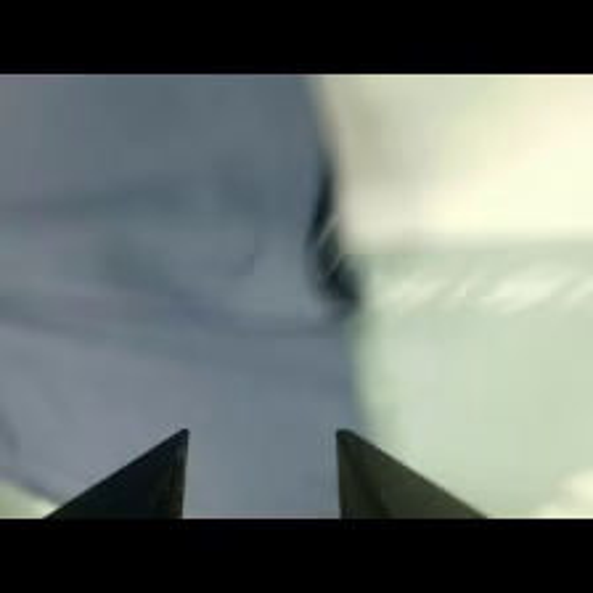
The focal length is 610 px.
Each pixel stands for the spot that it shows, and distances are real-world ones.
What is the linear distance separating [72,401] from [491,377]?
26.8 centimetres

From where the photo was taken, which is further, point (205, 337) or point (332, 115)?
point (205, 337)

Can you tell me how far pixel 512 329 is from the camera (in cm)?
20.6

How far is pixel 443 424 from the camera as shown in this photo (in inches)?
9.40

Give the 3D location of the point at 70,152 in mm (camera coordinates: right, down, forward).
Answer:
(-87, -82, 282)

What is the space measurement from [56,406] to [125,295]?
0.136m

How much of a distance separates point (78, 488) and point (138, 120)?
293 mm

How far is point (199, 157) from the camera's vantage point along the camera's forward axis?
0.794 ft

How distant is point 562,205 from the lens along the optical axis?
179mm

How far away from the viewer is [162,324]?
304 mm

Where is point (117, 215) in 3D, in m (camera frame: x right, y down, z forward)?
(-0.065, -0.053, 0.285)

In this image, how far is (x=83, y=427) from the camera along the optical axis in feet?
1.311

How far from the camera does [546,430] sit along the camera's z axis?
0.709ft

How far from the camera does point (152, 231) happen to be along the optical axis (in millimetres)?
277

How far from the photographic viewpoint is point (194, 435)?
334mm

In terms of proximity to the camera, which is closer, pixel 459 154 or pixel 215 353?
pixel 459 154

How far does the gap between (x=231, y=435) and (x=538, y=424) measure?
152 millimetres

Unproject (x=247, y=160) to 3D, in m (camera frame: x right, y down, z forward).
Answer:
(-0.004, -0.064, 0.231)

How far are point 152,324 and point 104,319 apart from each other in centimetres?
3.6
